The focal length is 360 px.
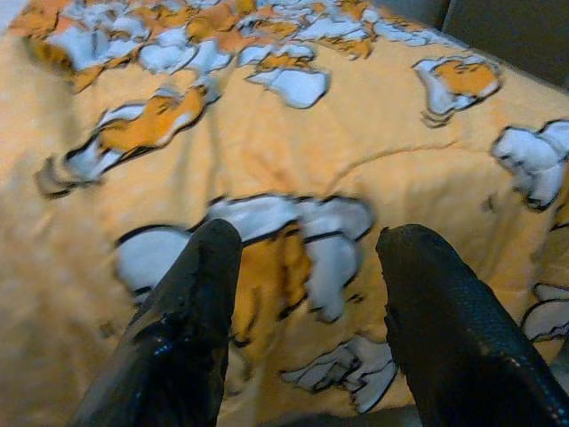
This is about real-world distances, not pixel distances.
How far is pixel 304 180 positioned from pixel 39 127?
26.2 cm

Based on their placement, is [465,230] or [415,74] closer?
[465,230]

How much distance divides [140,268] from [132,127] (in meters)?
0.171

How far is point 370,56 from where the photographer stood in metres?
0.639

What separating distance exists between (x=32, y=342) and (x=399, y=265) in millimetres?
379

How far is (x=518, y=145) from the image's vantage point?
457mm

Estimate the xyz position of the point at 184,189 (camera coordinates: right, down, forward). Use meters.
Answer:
(-0.094, -0.017, 0.348)

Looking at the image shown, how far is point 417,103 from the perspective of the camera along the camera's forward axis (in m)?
0.508

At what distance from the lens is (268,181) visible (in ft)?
1.238

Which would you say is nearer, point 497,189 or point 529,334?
point 497,189

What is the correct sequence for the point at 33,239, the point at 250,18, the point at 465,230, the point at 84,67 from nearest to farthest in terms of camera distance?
the point at 33,239
the point at 465,230
the point at 84,67
the point at 250,18

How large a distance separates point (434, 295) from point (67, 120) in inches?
16.64

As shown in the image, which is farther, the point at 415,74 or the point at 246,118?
the point at 415,74

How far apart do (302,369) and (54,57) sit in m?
0.555

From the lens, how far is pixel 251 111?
17.78 inches

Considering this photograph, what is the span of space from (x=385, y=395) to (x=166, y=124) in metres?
0.497

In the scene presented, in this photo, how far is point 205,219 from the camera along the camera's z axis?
342 mm

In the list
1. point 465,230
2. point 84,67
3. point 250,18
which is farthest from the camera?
point 250,18

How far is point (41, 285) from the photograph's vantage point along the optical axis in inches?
12.78

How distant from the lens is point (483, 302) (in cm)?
6.4

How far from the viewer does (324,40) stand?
2.312 feet

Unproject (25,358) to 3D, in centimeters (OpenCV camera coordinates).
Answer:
(-24.2, 14.3, 34.1)

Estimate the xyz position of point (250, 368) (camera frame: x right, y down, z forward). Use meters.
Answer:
(-0.033, 0.167, 0.373)
